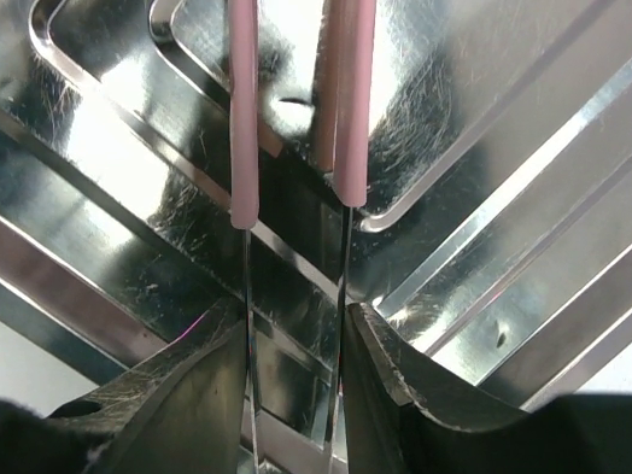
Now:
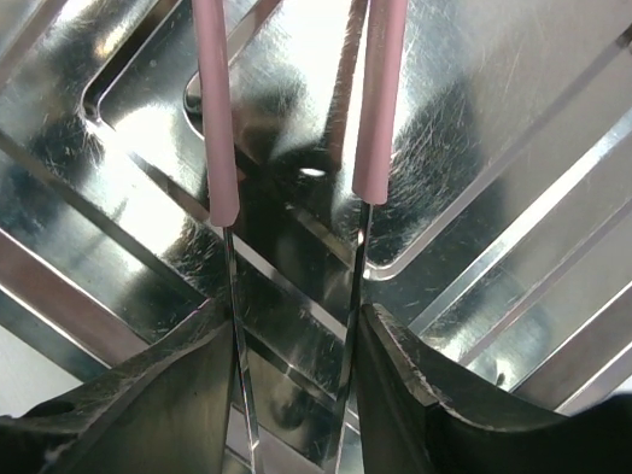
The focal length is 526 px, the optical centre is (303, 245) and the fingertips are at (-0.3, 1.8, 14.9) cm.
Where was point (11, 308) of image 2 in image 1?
out of view
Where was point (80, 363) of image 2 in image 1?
[62, 342]
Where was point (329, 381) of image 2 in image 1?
[317, 344]
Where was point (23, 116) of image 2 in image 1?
out of view
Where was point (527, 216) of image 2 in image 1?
[535, 160]
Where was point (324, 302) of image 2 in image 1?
[313, 257]
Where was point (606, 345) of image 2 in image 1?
[614, 303]
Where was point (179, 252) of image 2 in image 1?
[165, 215]
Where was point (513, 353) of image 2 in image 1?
[515, 312]
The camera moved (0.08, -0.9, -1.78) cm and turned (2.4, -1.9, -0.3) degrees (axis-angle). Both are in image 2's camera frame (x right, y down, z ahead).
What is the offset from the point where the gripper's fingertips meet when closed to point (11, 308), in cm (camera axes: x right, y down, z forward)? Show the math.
In image 1: out of view, so can't triangulate
Depth ~ 16.5 cm
Right of the camera = (x - centre x) * depth / focal length = (11 - 303) * 16.5 / 526 = -9.2 cm
Down from the camera = (y - centre y) * depth / focal length = (308 - 245) * 16.5 / 526 = 2.0 cm
From the fingertips = (right, down, depth) - fingertips = (-9.2, 2.0, 16.5) - (-0.3, 1.8, 14.9) = (-8.9, 0.2, 1.6) cm
Between the fingers? no
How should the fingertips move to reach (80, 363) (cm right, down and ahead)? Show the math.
In image 1: (62, 342)
Lens distortion: small
Corrected for the turn = (62, 342) rotated by (-2.4, 1.9, 0.3) degrees = (80, 362)
Disparity in y = 362 - 363 = -1 px, too small to triangulate
Depth ~ 17.1 cm
Right of the camera = (x - centre x) * depth / focal length = (80 - 303) * 17.1 / 526 = -7.2 cm
Down from the camera = (y - centre y) * depth / focal length = (363 - 245) * 17.1 / 526 = 3.8 cm
From the fingertips = (right, down, depth) - fingertips = (-7.2, 3.8, 17.1) - (-0.3, 1.8, 14.9) = (-6.9, 2.0, 2.2) cm
Between the fingers? no
